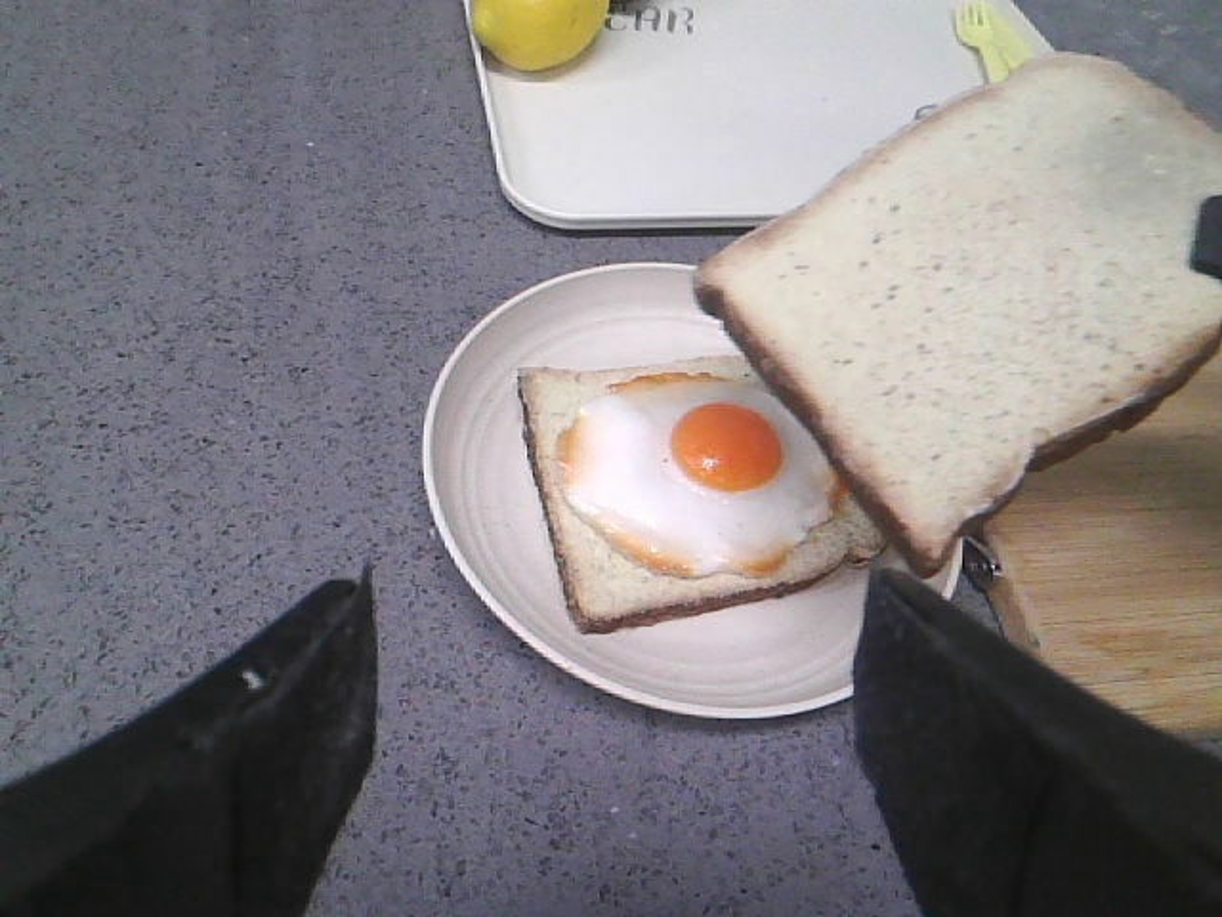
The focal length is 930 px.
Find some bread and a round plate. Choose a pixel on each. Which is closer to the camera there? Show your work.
Bread: at (982, 304), depth ~ 24.8 cm
Round plate: at (774, 658), depth ~ 32.0 cm
Depths: 24.8 < 32.0
Closer: bread
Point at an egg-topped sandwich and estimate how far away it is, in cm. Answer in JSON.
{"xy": [694, 501], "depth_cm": 32.9}
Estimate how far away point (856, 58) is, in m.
0.596
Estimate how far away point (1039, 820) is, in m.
0.075
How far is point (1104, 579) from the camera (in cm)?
35.0
